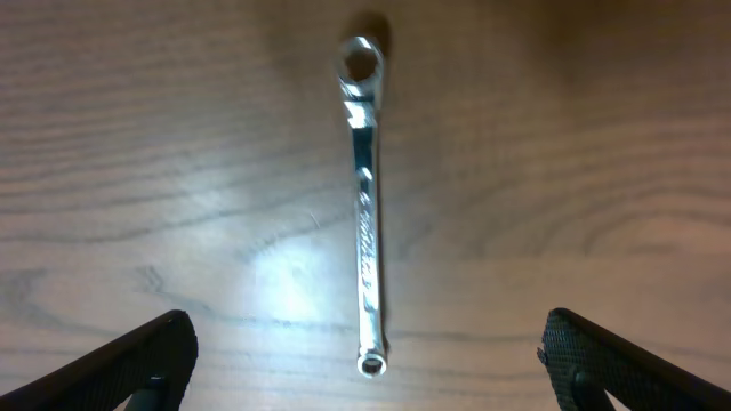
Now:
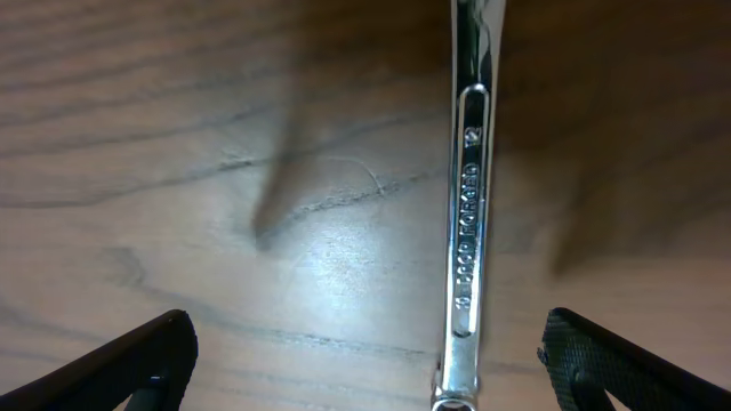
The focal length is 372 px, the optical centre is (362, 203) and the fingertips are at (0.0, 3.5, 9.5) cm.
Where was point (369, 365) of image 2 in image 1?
[316, 339]
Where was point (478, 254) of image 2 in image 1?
[373, 259]
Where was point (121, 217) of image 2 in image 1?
[148, 246]
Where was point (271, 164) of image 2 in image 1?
[250, 212]
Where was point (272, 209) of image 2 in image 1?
[251, 238]
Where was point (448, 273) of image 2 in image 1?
[358, 272]
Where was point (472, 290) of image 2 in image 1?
[372, 280]
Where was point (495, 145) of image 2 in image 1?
[380, 200]
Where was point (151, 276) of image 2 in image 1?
[166, 285]
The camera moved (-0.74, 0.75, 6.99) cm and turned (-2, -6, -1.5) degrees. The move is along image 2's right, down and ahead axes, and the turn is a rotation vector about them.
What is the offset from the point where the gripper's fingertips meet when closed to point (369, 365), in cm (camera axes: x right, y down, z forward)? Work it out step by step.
Same point in image 1: (316, 339)
Lens distortion: small
Corrected for the turn = (316, 339) rotated by (2, 6, 1.5) degrees = (352, 323)
Shift in y = 323 - 365 = -42 px
Pixels from centre = 323 - 203 = 120 px
Depth = (focal length × move down - pixels from centre × move ahead) / shift = (372 × 0.75 - 120 × 6.99) / (-42) = (279 - 838.8) / (-42) = -559.8 / (-42) = 13.3 cm
Right of the camera = (x - centre x) × depth / focal length = (369 - 362) × 13.3 / 372 = 0.3 cm
Down from the camera = (y - centre y) × depth / focal length = (365 - 203) × 13.3 / 372 = 5.8 cm
Offset = (right, down, depth) - fingertips = (0.3, 5.8, 13.3) - (0.0, 3.5, 9.5) = (0.3, 2.3, 3.8) cm
Between the fingers? no
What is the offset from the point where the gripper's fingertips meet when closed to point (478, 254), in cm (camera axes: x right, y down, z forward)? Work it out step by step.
Same point in image 1: (373, 259)
Lens distortion: small
Corrected for the turn = (373, 259) rotated by (2, 6, 1.5) degrees = (411, 247)
Shift in x = 411 - 478 = -67 px
Pixels from centre = 411 - 362 = 49 px
Depth = (focal length × move right - pixels from centre × move ahead) / shift = (372 × (-0.74) - 49 × 6.99) / (-67) = (-275.28 - 342.51) / (-67) = -617.79 / (-67) = 9.2 cm
Right of the camera = (x - centre x) × depth / focal length = (478 - 362) × 9.2 / 372 = 2.9 cm
Down from the camera = (y - centre y) × depth / focal length = (254 - 203) × 9.2 / 372 = 1.3 cm
Offset = (right, down, depth) - fingertips = (2.9, 1.3, 9.2) - (0.0, 3.5, 9.5) = (2.9, -2.2, -0.3) cm
Between the fingers? no
